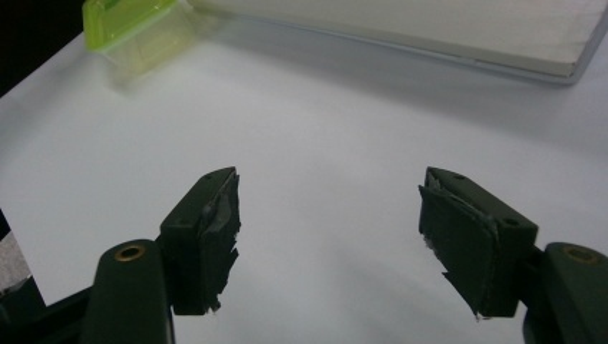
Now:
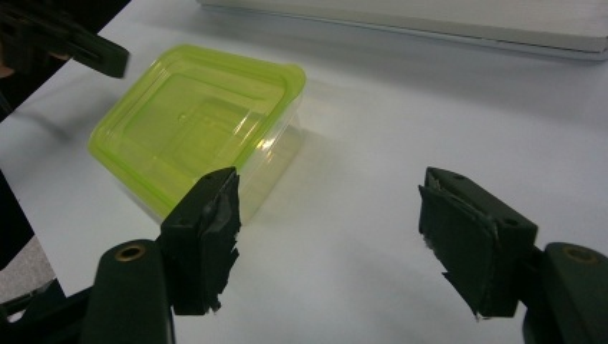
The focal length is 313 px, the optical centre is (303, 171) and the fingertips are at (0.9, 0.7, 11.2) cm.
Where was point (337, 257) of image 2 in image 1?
[326, 260]
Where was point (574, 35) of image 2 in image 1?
[544, 59]
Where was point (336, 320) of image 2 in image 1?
[325, 321]
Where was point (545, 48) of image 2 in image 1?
[518, 69]
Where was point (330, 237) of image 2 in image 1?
[319, 240]
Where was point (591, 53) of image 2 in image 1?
[559, 77]
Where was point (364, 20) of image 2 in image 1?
[351, 33]
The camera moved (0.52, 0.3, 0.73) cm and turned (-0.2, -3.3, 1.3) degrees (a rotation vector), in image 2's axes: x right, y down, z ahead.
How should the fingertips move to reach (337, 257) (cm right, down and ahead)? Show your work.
Match in image 1: (326, 260)
Lens distortion: small
Corrected for the turn = (326, 260) rotated by (0.2, 3.3, -1.3) degrees = (346, 259)
Shift in x = 346 - 337 = 9 px, too small to triangulate
Estimated depth ~ 17.3 cm
Right of the camera = (x - centre x) * depth / focal length = (337 - 303) * 17.3 / 313 = 1.9 cm
Down from the camera = (y - centre y) * depth / focal length = (257 - 171) * 17.3 / 313 = 4.8 cm
From the fingertips = (right, down, depth) - fingertips = (1.9, 4.8, 17.3) - (0.9, 0.7, 11.2) = (1.0, 4.1, 6.1) cm
Would the fingertips close on that exact spot? no
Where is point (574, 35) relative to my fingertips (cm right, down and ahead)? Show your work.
Match in image 1: (544, 59)
Lens distortion: small
Corrected for the turn = (544, 59) rotated by (0.2, 3.3, -1.3) degrees = (572, 46)
Shift in y = 46 - 35 = 11 px
Pixels from centre = 46 - 171 = -125 px
Depth = (focal length * move down - pixels from centre * move ahead) / shift = (313 * 0.3 - (-125) * 0.73) / 11 = (93.9 - (-91.25)) / 11 = 185.15 / 11 = 16.8 cm
Right of the camera ~ 14.7 cm
Down from the camera ~ -7.4 cm
From the fingertips = (right, down, depth) - fingertips = (14.7, -7.4, 16.8) - (0.9, 0.7, 11.2) = (13.8, -8.1, 5.6) cm
Would the fingertips close on that exact spot? no
